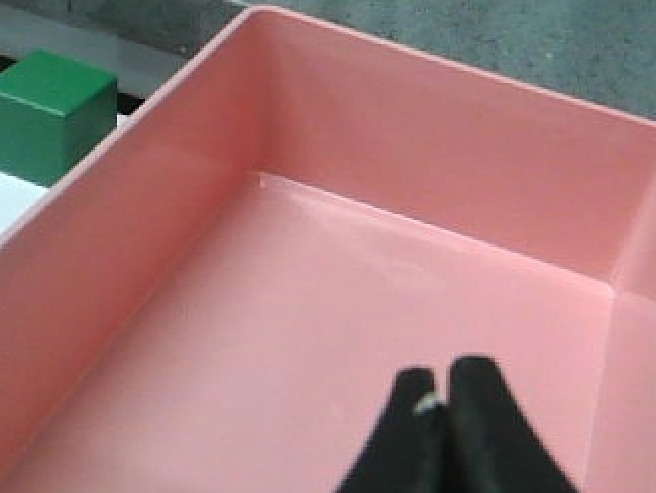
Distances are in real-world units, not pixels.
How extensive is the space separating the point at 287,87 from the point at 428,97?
78 millimetres

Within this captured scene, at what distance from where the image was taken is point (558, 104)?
48.5cm

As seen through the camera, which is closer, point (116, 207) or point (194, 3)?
point (116, 207)

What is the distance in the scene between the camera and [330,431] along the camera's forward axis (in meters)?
0.434

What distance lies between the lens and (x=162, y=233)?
47.6cm

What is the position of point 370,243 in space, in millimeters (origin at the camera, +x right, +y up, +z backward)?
(23, 2, -534)

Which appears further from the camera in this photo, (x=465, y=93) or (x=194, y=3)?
(x=194, y=3)

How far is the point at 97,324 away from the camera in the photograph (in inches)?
17.24

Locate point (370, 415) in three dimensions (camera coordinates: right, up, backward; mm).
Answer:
(19, -74, -444)

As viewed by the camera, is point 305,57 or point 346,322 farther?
point 305,57

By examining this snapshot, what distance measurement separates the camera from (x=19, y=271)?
0.365 meters

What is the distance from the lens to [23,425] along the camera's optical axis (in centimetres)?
40.0

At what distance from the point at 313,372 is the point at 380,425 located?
362 mm

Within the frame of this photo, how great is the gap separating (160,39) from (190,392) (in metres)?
0.215

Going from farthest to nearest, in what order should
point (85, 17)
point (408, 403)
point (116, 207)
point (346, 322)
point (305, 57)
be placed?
point (85, 17) → point (305, 57) → point (346, 322) → point (116, 207) → point (408, 403)

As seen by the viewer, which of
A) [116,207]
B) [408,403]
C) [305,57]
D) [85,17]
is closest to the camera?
[408,403]

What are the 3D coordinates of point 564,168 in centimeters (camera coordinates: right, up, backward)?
(12.2, 4.0, -50.5)

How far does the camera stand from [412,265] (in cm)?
52.6

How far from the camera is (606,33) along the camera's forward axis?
0.577 meters

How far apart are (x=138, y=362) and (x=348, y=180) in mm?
164

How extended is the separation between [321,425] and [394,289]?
0.319 feet

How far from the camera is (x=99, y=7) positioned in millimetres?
557

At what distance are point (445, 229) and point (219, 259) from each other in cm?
12.8
